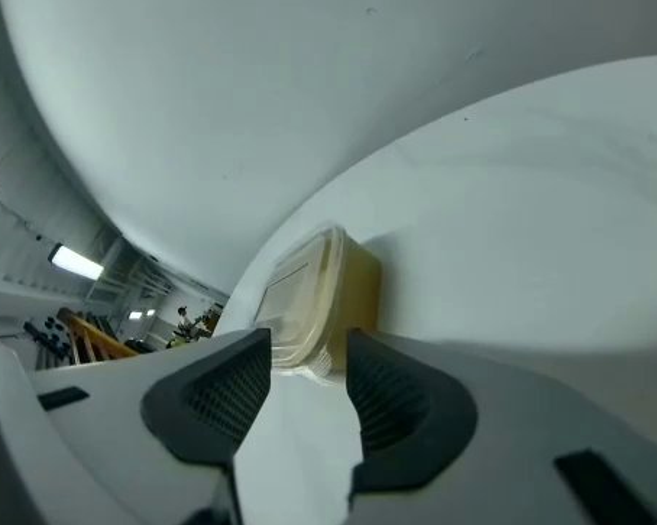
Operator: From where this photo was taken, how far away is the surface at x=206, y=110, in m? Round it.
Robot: Somewhere near 0.33 metres.
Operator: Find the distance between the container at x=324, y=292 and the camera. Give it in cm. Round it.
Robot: Its depth is about 14 centimetres.
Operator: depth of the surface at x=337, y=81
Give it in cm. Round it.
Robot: 24 centimetres or so.
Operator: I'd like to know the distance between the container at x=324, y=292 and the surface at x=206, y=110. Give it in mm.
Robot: Around 449 millimetres.
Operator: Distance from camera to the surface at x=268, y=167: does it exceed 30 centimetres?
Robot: yes
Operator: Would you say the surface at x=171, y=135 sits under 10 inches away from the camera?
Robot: no
